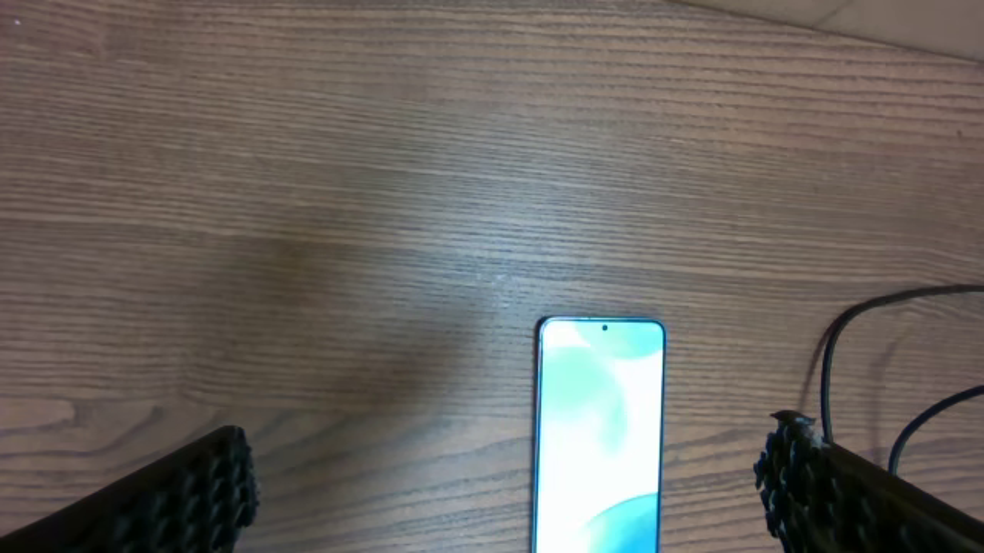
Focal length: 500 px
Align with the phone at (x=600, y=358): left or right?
Right.
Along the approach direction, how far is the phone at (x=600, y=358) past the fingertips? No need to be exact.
Roughly 16 cm.
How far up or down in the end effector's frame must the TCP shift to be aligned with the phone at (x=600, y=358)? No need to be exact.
Down 9 cm.
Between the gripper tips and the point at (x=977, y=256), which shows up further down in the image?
The gripper tips.
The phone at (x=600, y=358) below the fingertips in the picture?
No.
